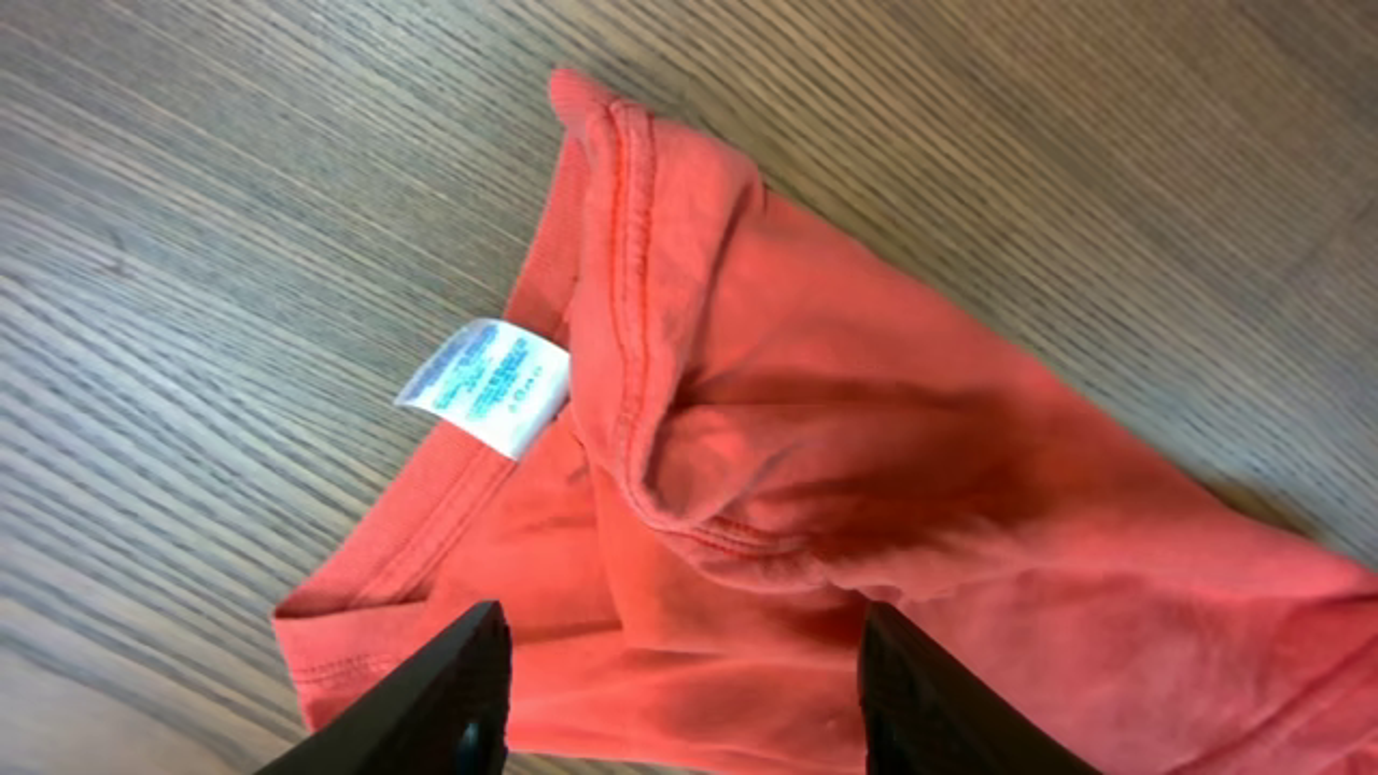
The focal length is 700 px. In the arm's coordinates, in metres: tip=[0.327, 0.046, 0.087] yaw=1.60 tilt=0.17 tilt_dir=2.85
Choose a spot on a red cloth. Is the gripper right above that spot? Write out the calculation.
Red cloth: pixel (810, 455)
Going straight down, the gripper lands at: (669, 440)
Offset right in the image ≈ 0.038 m
Offset up in the image ≈ -0.009 m
Image right, in the arm's axes = (cos(yaw), sin(yaw)) = (cos(1.60), sin(1.60)) = (-0.029, 1.000)
Image up, in the arm's axes = (-sin(yaw), cos(yaw)) = (-1.000, -0.029)
Move = offset right × image right + offset up × image up = 0.038 × (-0.029, 1.000) + (-0.009) × (-1.000, -0.029) = (0.008, 0.038) m
Goal = tip + move = (0.327, 0.046) + (0.008, 0.038) = (0.335, 0.084) m
Length of the move = √(0.008² + 0.038²) = 0.039 m
Lined up (within 0.02 m)? 0.039 ≥ 0.02, so no
